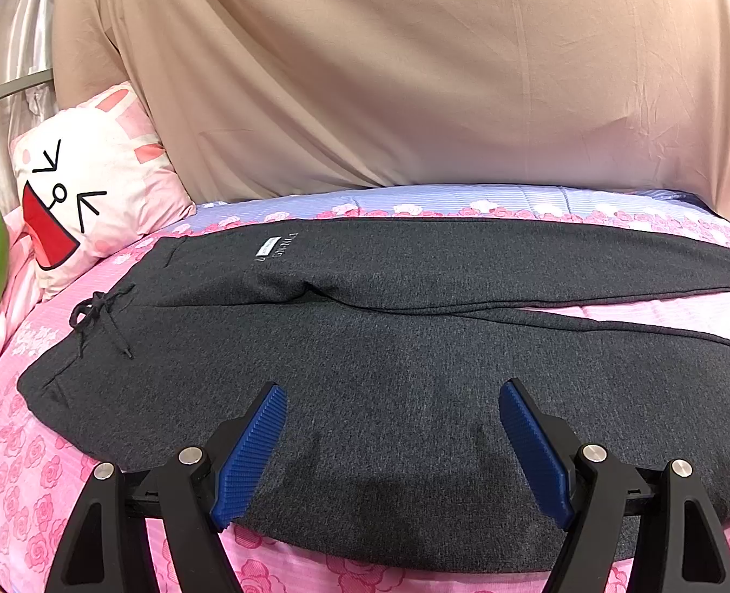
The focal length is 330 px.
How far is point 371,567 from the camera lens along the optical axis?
0.368 feet

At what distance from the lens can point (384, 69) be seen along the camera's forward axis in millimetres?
366

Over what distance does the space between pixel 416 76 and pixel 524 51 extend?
146 millimetres

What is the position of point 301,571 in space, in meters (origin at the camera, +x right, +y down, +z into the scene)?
(-0.032, 0.124, 0.111)

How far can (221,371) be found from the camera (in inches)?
8.83

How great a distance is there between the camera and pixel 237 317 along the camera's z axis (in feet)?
0.89

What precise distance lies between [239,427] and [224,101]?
1.818 feet

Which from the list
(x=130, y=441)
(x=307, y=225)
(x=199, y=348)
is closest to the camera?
(x=130, y=441)

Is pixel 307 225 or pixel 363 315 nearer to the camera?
pixel 363 315

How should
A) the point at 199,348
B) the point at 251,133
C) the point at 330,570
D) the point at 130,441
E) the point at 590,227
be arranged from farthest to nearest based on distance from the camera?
1. the point at 251,133
2. the point at 590,227
3. the point at 199,348
4. the point at 130,441
5. the point at 330,570

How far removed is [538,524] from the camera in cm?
11.2

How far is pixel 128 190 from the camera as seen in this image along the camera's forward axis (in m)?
0.48

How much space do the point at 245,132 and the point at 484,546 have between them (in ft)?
1.98

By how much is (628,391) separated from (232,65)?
0.62 meters

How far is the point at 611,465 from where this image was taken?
0.188 ft

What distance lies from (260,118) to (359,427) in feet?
1.63

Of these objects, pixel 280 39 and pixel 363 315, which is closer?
pixel 363 315

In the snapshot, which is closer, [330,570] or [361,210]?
[330,570]

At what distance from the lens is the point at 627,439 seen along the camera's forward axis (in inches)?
5.21

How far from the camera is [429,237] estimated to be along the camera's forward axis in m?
0.36

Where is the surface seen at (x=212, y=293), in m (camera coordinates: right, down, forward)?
(-0.146, -0.003, 0.296)

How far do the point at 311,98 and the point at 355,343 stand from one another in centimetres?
39.3

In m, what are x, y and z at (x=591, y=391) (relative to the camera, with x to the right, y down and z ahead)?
(0.140, 0.060, 0.168)
